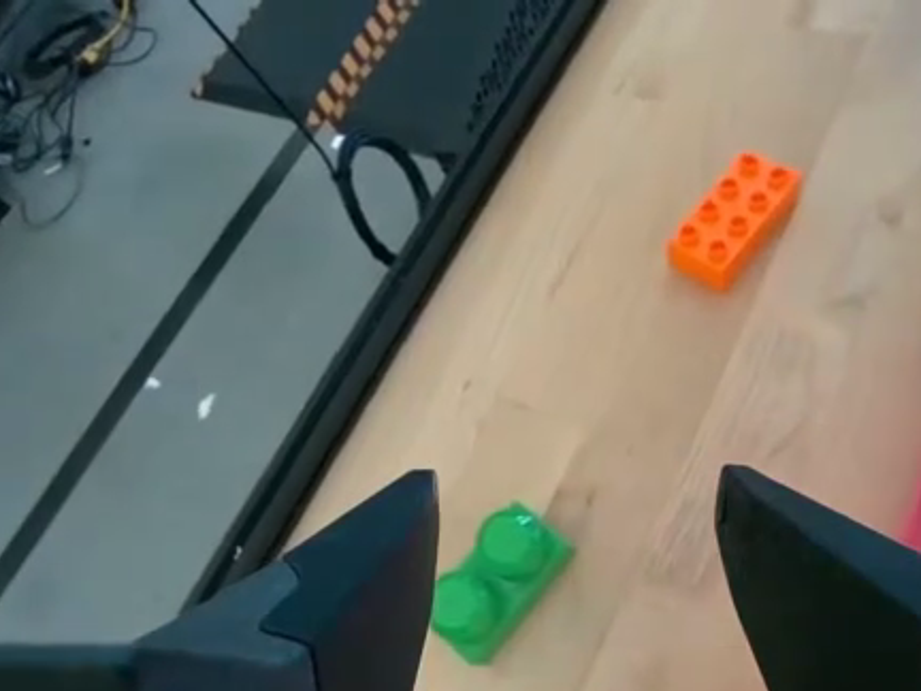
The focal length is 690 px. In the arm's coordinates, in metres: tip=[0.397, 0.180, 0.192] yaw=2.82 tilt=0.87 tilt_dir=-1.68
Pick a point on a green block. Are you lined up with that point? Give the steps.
Green block: at (497, 576)
Where the gripper would land if it went straight down: (659, 661)
Error right in the image ≈ -0.060 m
Error up in the image ≈ 0.031 m
Image right, in the arm's axes = (cos(yaw), sin(yaw)) = (cos(2.82), sin(2.82)) = (-0.949, 0.316)
Image up, in the arm's axes = (-sin(yaw), cos(yaw)) = (-0.316, -0.949)
Move = error right × image right + error up × image up = -0.060 × (-0.949, 0.316) + 0.031 × (-0.316, -0.949) = (0.047, -0.048) m
Target = tip + move = (0.397, 0.180) + (0.047, -0.048) = (0.444, 0.132) m
Distance to move = √(0.047² + (-0.048)²) = 0.067 m
Lined up (within 0.02 m)? 0.067 ≥ 0.02, so no
